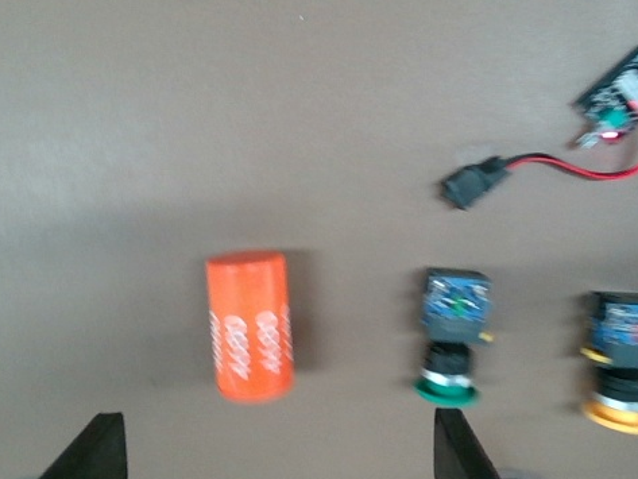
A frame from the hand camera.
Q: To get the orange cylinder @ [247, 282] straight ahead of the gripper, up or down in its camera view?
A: up
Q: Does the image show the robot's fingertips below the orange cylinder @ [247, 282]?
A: yes
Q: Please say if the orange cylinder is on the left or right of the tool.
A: left
